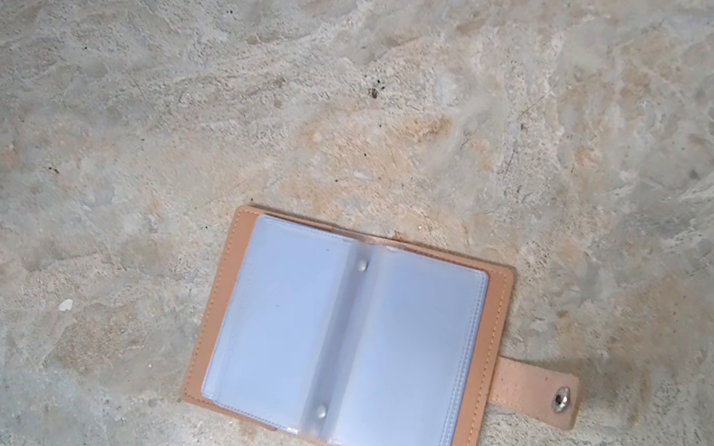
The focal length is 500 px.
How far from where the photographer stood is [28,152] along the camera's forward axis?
1.205 ft

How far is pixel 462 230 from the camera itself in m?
0.26

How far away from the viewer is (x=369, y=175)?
28.9 cm

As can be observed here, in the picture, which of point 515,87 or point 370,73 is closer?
point 515,87

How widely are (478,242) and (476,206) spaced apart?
0.061ft

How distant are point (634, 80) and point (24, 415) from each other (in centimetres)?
38.6

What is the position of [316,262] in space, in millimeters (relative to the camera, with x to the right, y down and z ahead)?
(-19, 21, 272)

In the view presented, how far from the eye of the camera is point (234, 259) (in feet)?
0.96

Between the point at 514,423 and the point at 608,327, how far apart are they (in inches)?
2.51

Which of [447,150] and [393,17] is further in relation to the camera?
[393,17]

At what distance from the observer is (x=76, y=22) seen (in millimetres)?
386

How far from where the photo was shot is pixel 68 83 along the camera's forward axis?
0.37 m

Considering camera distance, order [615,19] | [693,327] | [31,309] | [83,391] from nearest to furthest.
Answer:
[693,327] < [615,19] < [83,391] < [31,309]

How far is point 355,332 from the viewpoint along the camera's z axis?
0.25 m

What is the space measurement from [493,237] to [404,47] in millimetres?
121

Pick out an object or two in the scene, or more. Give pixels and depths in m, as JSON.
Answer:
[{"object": "card holder", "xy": [347, 337], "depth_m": 0.254}]

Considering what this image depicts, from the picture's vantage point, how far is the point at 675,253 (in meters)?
0.23

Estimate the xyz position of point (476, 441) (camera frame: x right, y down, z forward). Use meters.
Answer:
(0.059, 0.099, 0.229)
